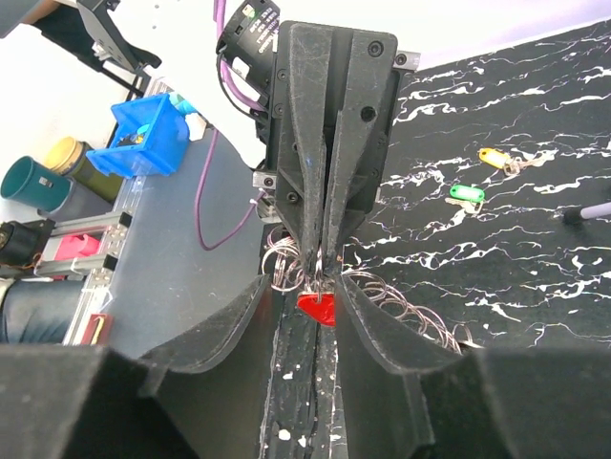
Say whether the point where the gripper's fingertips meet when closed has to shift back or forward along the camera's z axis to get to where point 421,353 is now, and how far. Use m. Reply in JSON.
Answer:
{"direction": "back", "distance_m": 0.076}

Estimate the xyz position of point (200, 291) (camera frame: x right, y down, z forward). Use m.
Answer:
(-0.193, 0.106, 0.689)

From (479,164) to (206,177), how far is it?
1.805ft

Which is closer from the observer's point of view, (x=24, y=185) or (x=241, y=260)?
(x=241, y=260)

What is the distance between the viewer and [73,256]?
887mm

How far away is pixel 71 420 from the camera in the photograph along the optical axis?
2.9 centimetres

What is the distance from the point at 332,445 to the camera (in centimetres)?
47.8

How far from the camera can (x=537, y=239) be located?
0.482m

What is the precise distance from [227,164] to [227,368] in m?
0.787

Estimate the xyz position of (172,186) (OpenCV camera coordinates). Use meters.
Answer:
(-0.310, -0.107, 0.866)

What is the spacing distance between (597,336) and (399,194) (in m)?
0.310

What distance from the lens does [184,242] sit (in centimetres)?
76.5

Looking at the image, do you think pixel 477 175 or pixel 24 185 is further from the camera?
pixel 24 185

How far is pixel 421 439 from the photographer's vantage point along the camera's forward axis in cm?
4.7

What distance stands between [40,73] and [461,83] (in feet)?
7.566

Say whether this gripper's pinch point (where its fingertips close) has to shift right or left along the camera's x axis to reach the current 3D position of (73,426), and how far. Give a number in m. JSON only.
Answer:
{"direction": "left", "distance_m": 0.017}

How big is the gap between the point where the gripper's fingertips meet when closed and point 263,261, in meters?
0.494

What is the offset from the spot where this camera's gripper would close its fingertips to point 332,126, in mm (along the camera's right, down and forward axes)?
(15, -73, 39)

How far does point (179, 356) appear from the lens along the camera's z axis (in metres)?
0.069

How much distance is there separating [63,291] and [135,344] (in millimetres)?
314

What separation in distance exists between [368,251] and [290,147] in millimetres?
391

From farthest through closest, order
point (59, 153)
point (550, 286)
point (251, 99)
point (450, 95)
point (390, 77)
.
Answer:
point (59, 153), point (450, 95), point (550, 286), point (251, 99), point (390, 77)

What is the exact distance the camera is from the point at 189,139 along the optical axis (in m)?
0.919

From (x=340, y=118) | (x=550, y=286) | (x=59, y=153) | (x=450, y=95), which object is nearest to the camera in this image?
(x=340, y=118)

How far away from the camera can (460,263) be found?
0.510 m

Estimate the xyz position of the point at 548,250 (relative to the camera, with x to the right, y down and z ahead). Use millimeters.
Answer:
(308, 21, 470)

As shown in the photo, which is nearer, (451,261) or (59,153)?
(451,261)
